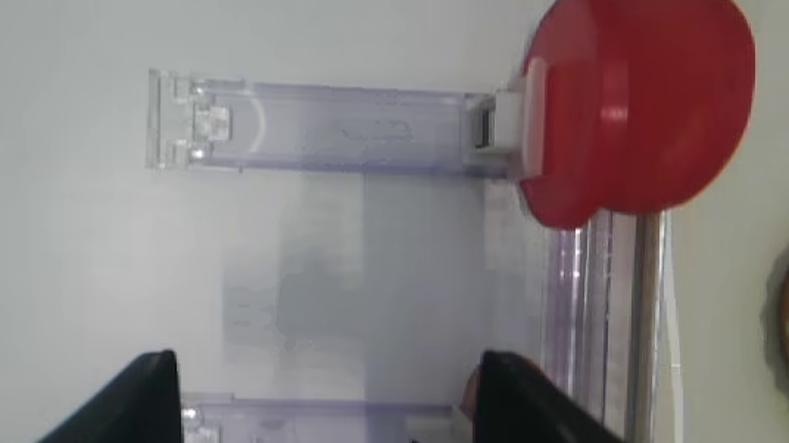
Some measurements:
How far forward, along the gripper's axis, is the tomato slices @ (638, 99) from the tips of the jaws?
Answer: 136 mm
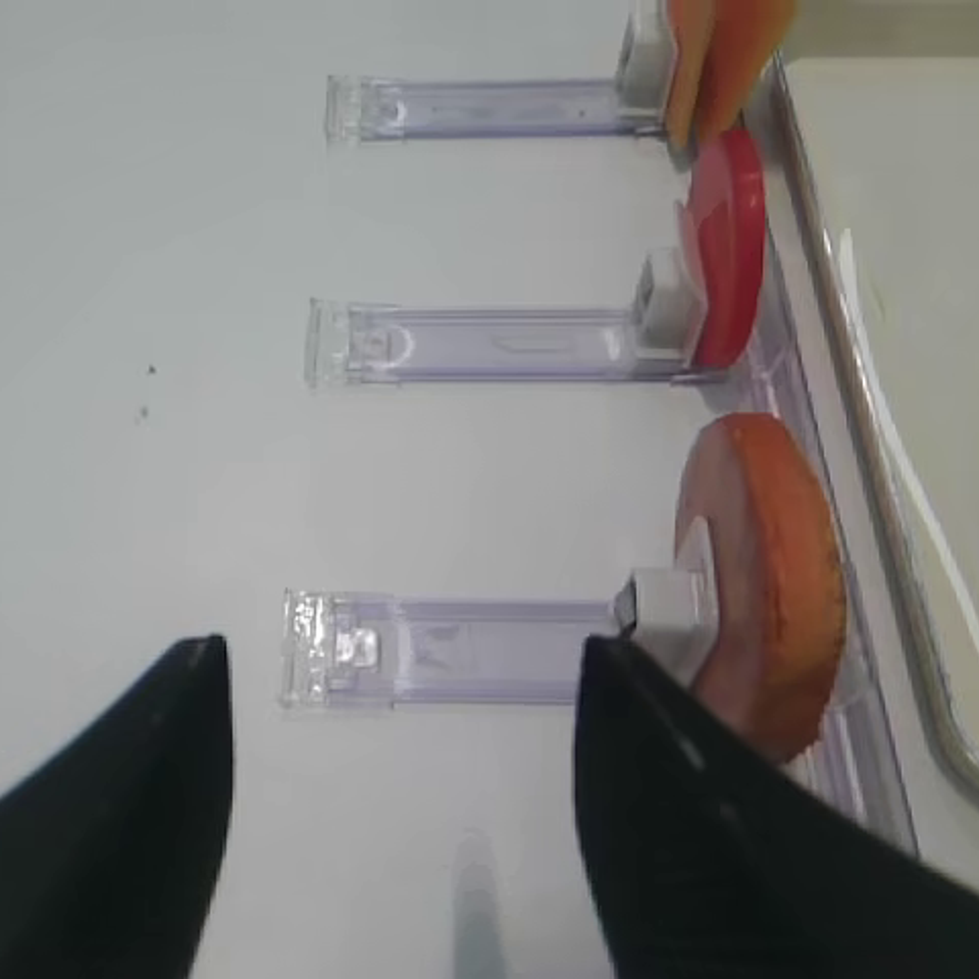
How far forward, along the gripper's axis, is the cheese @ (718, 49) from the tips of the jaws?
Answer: 321 mm
